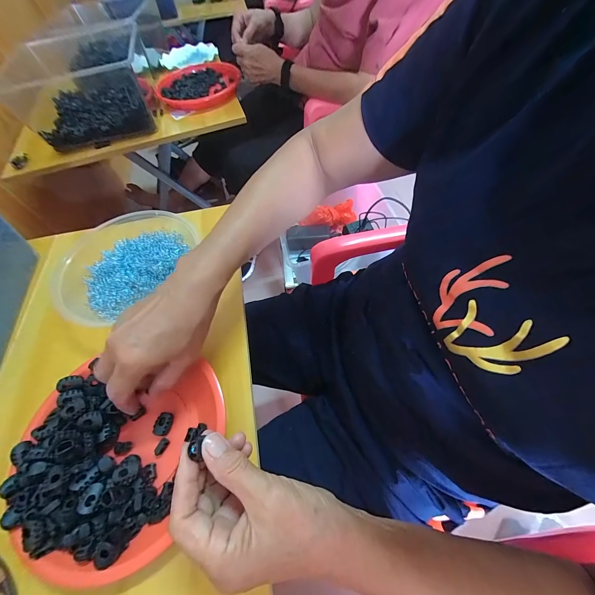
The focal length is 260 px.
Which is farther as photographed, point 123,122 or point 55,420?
point 123,122

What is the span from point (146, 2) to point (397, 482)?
170.5cm

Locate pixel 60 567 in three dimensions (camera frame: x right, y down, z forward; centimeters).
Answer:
(-18.7, 21.4, 20.8)

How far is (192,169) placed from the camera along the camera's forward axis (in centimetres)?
105.9

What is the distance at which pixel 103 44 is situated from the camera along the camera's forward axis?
2.771 feet

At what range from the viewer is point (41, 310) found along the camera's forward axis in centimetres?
41.3

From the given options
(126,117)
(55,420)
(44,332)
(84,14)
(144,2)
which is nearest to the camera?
(55,420)

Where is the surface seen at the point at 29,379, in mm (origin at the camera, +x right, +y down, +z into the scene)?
(-426, 130, 418)

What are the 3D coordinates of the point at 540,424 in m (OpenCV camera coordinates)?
(0.151, 0.079, 0.164)

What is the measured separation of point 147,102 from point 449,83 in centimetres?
78.3

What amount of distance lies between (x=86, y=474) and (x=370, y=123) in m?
0.413

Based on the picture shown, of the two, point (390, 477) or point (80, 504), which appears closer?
point (80, 504)

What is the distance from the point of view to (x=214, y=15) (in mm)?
1172

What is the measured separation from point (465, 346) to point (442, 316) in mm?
30

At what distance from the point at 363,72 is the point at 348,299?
0.556m

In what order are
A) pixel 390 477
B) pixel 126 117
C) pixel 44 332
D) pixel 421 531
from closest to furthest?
pixel 421 531
pixel 390 477
pixel 44 332
pixel 126 117

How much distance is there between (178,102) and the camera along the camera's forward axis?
0.700 m

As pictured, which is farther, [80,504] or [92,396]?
[92,396]

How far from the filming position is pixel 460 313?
0.207 meters

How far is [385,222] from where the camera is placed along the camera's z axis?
0.657 m

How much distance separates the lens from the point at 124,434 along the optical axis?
27.3cm

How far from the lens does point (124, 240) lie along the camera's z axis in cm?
39.2

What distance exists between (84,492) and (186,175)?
1110mm
